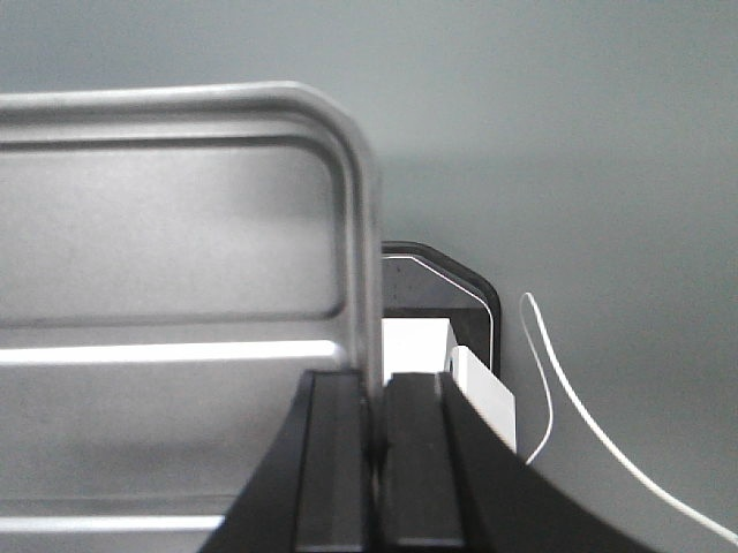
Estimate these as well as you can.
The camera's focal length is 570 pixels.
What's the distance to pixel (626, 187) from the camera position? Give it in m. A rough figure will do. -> 0.92 meters
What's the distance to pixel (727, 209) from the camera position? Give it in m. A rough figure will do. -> 0.95 meters
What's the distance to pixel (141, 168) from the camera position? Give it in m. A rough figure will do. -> 0.12 meters
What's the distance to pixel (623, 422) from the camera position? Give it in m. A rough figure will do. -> 1.02 meters
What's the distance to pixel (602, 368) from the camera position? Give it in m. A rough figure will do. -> 1.01 meters
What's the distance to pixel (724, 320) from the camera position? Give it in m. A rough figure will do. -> 0.93 meters
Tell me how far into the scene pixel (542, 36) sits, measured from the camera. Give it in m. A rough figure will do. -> 0.94 meters
